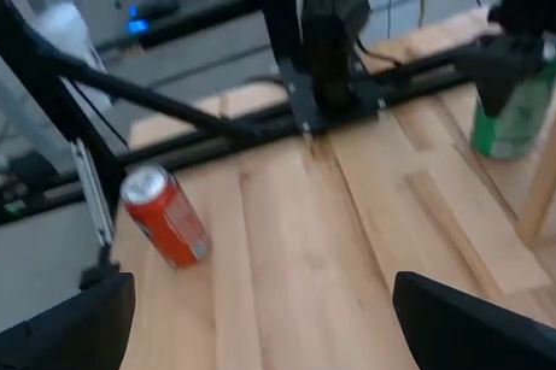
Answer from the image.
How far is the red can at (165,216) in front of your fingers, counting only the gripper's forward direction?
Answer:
Roughly 300 mm ahead of the tips.
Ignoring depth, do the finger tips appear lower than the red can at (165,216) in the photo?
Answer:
Yes.
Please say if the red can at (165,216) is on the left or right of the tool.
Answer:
Left!
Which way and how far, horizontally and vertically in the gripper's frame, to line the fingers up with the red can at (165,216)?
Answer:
Move 81 mm left and 90 mm down.
